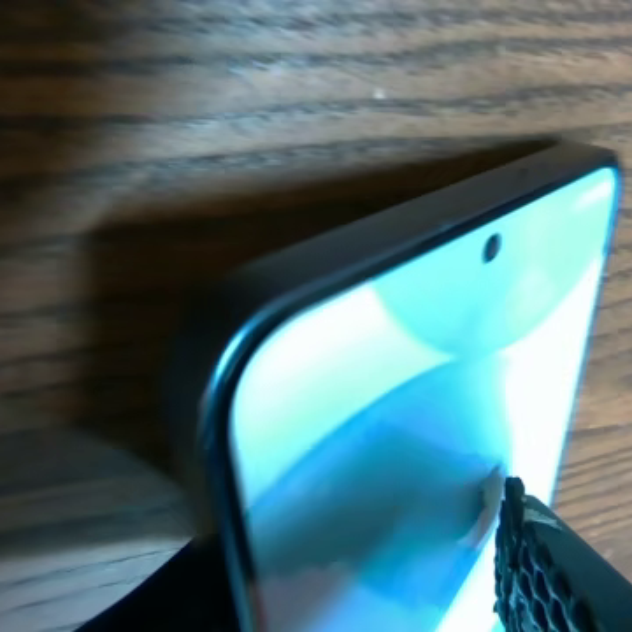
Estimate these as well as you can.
The distance separating the phone at <376, 374> from the fingertips is 37 mm.
